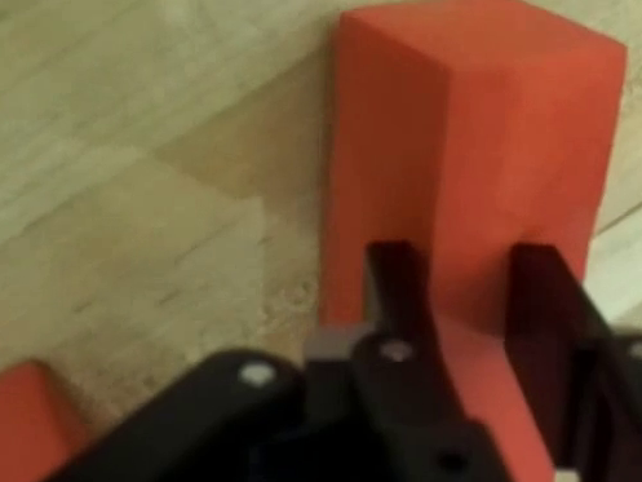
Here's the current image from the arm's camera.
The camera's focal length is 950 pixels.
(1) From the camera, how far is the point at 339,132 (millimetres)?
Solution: I'd say 182 millimetres.
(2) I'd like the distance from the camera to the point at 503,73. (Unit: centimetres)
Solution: The point at 503,73 sits about 14.7 centimetres away.
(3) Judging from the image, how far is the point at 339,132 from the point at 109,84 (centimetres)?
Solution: Looks like 4.4 centimetres.
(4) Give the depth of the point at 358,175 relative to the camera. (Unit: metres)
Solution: 0.178 metres, roughly.
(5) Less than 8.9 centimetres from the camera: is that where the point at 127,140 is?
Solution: No.
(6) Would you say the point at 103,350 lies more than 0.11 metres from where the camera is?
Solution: Yes.
